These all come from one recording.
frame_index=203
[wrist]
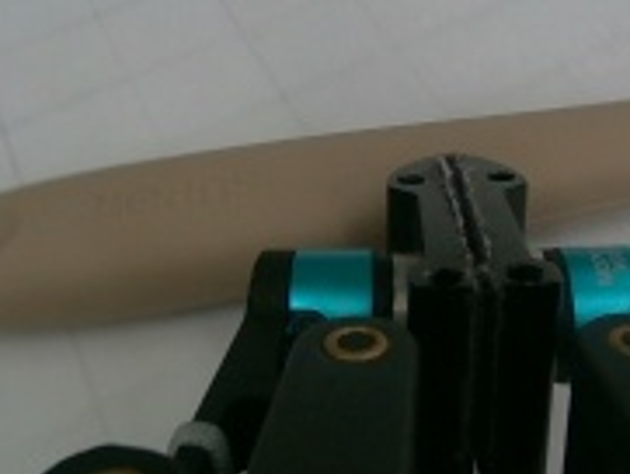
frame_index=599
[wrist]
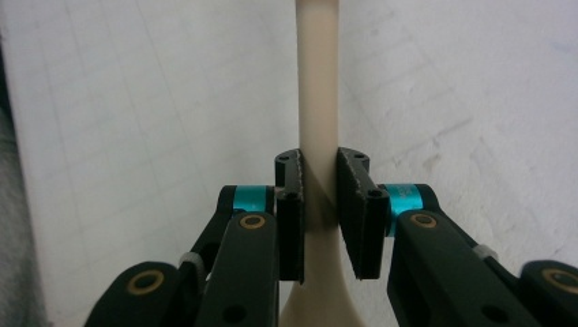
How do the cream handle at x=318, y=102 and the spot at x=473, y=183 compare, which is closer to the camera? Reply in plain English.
The nearer one is the cream handle at x=318, y=102.
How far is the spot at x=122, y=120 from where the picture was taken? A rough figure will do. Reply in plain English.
0.18 m or so.
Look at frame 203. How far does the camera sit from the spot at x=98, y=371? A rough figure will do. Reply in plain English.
About 0.10 m.
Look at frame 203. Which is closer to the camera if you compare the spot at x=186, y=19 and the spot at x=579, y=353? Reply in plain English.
Pretty sure it's the spot at x=579, y=353.
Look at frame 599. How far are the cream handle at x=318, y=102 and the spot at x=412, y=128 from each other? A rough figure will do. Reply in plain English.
roughly 0.08 m
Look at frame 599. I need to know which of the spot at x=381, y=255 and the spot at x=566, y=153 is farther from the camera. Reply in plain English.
It's the spot at x=566, y=153.
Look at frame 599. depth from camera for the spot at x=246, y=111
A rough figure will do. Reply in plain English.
Looks like 0.17 m.
